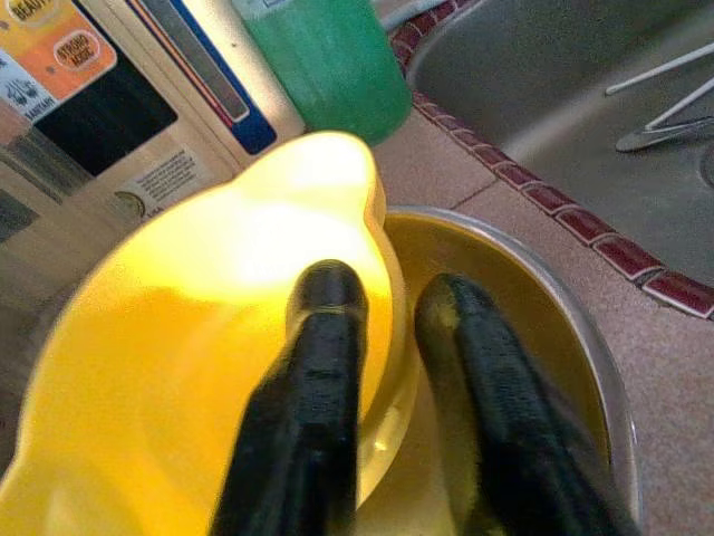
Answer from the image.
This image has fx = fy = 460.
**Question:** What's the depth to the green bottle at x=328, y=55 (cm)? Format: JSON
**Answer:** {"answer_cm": 20.7}

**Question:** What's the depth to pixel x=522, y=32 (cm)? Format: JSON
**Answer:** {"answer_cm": 32.7}

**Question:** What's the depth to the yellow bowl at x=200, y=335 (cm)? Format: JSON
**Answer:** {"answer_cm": 16.6}

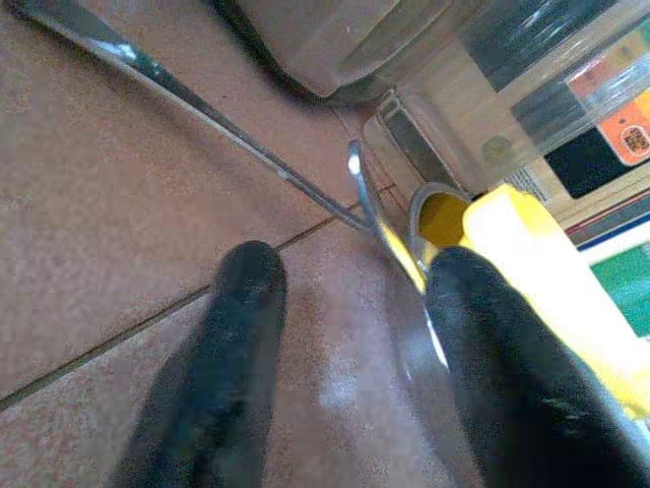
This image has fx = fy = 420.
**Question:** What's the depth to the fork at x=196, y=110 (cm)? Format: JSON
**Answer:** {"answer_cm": 12.2}

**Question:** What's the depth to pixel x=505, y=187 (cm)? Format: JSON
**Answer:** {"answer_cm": 15.1}

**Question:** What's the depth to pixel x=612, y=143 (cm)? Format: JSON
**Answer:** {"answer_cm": 23.8}

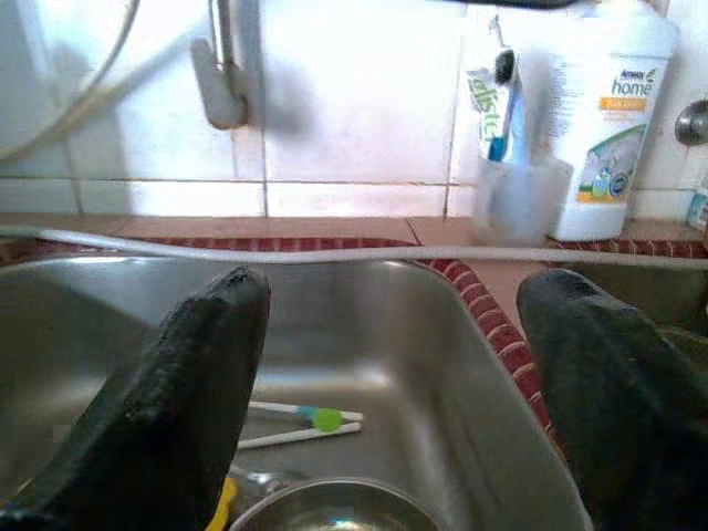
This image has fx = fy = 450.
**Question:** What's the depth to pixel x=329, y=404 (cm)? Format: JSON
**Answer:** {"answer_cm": 41.0}

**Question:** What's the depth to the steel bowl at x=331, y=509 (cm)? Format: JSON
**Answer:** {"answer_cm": 31.9}

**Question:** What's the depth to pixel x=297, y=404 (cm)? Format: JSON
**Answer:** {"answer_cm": 40.9}

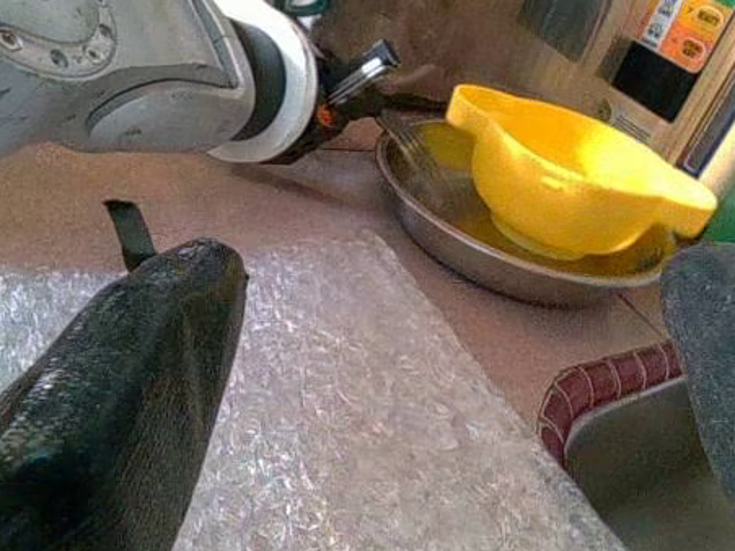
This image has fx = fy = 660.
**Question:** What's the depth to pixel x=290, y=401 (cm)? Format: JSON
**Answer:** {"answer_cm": 20.6}

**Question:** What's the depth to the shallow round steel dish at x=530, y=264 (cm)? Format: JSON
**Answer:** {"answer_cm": 27.2}

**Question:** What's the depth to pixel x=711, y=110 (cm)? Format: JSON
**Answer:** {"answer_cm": 36.8}

